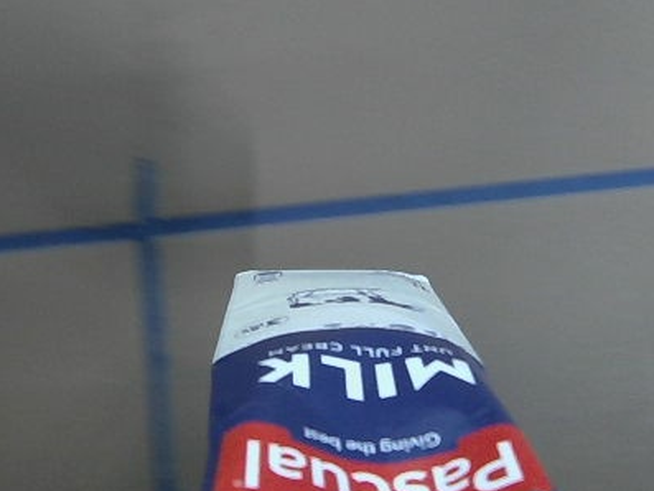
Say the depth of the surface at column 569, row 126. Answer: Around 0.412 m.
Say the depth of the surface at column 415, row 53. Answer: Around 0.398 m.
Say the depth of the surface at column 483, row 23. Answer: Around 0.399 m.
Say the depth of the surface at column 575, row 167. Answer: Around 0.414 m.
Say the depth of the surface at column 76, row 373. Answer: Around 0.410 m.
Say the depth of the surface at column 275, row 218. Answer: Around 0.400 m.
